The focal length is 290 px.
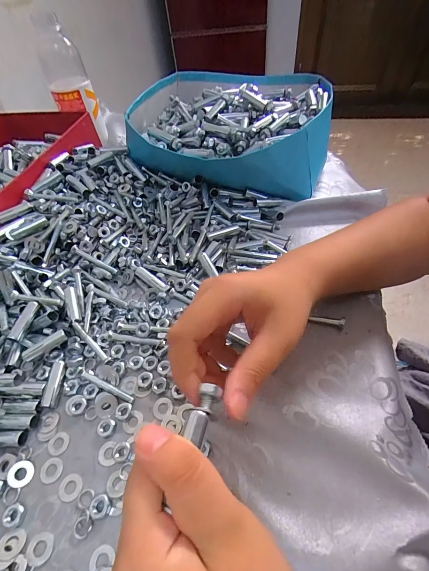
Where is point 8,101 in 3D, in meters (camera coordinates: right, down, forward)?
(-0.644, -0.576, 0.892)

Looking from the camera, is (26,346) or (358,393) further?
(26,346)

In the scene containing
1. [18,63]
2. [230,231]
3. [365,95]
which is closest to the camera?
[230,231]

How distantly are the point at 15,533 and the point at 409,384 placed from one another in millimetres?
422

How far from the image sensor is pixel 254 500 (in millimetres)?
192

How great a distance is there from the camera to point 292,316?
0.593 feet

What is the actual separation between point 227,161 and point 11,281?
0.874 feet

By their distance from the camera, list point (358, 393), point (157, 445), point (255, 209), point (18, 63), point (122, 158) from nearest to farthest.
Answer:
1. point (157, 445)
2. point (358, 393)
3. point (255, 209)
4. point (122, 158)
5. point (18, 63)

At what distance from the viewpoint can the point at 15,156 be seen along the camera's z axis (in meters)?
0.402

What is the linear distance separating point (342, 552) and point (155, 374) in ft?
0.565

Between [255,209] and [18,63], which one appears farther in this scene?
[18,63]

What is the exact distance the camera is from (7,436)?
0.224 m

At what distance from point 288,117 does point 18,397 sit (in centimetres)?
43.2

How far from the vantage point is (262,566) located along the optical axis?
0.114m

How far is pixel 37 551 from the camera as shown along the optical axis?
18.5 cm

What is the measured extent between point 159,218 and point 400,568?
1.200 feet

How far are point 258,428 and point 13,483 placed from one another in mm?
184

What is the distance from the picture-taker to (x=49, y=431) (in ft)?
0.758

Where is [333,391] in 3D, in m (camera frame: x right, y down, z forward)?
(0.098, 0.086, 0.234)

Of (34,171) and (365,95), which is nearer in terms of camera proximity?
(34,171)

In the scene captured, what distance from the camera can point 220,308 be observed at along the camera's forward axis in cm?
16.0

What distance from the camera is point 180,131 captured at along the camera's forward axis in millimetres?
368

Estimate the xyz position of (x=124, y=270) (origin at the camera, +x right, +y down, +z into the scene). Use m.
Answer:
(-0.103, -0.017, 0.327)
